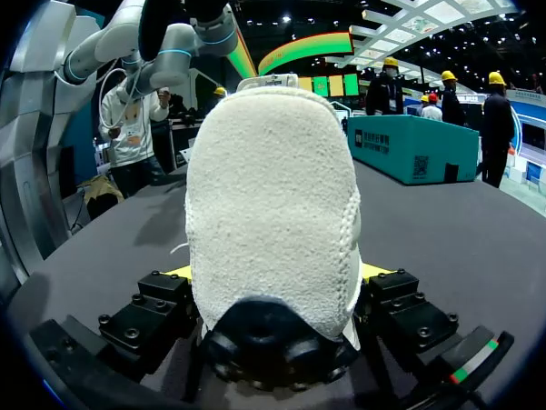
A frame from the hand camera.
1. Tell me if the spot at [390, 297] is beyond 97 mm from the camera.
nope
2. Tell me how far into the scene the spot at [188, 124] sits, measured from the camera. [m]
about 1.972 m
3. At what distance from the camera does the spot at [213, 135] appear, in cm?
about 6.1 cm
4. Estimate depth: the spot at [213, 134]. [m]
about 0.062 m
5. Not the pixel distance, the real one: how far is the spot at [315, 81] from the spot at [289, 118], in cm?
about 742.9 cm
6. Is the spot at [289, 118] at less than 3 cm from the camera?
nope
